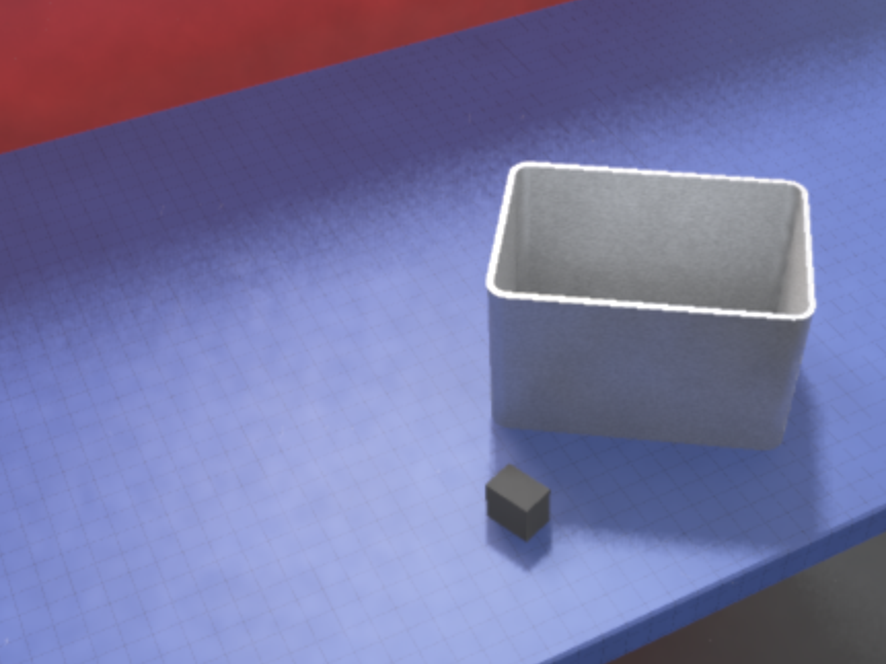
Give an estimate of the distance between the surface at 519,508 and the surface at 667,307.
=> approximately 5.2 inches
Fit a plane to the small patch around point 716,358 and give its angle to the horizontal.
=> approximately 90 deg
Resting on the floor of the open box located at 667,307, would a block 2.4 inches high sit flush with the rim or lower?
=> yep
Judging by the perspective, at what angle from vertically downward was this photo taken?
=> approximately 47 deg
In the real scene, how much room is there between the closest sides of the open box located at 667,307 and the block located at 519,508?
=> approximately 2.0 inches
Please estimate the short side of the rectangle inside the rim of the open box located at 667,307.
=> approximately 4.6 inches
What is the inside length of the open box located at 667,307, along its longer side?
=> approximately 6.7 inches
